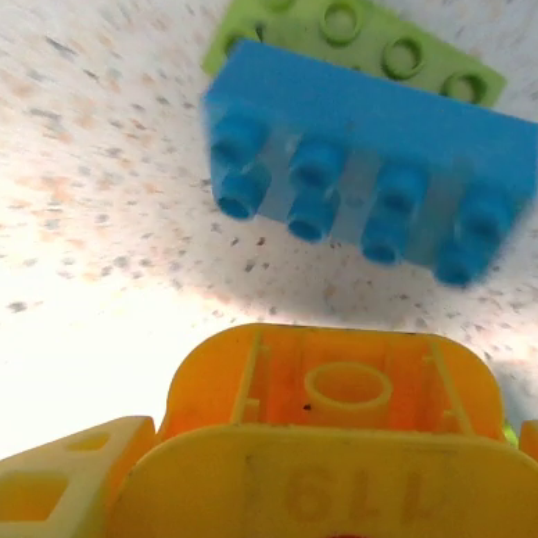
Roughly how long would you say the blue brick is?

2.4 inches.

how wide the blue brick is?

1.4 inches.

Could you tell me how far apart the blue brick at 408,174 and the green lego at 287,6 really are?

2.0 inches.

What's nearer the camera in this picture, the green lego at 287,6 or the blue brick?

The blue brick.

